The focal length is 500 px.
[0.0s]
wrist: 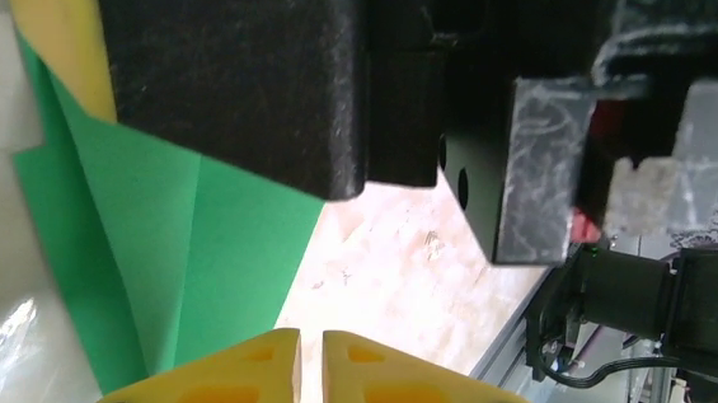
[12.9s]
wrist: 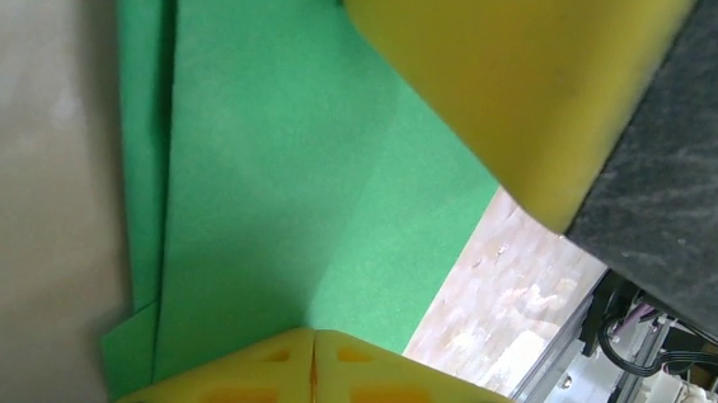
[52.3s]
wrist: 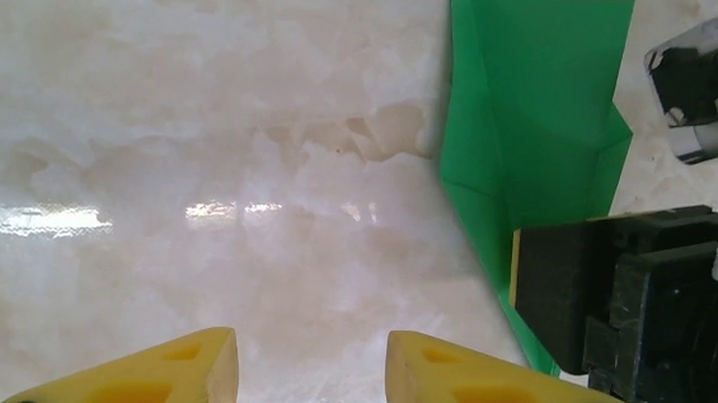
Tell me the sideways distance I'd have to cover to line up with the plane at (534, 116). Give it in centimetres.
10.9 cm to the right.
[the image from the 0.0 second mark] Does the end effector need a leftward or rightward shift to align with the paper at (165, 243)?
Left.
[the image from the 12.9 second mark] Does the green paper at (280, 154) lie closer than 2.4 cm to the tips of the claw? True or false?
False.
